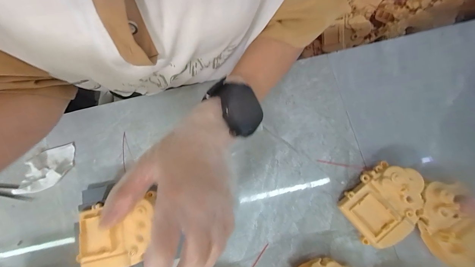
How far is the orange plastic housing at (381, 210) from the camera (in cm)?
27.3
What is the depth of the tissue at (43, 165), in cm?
30.3
